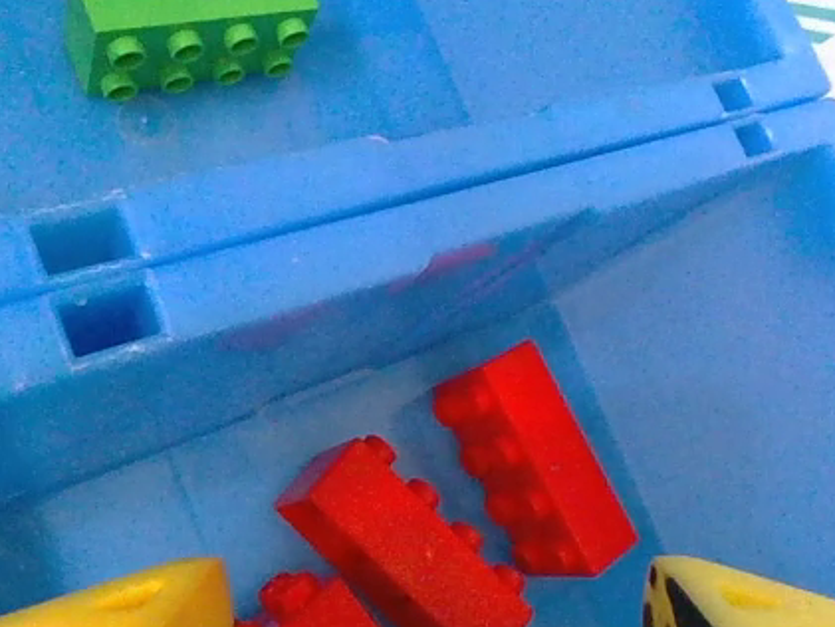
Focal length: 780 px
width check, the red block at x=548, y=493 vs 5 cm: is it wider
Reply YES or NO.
NO

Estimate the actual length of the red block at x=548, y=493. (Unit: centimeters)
6.2

